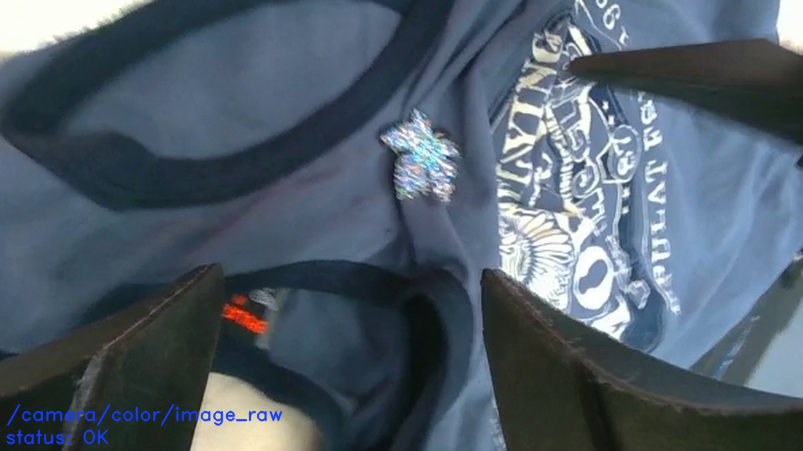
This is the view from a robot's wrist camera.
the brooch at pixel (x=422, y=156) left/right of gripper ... right
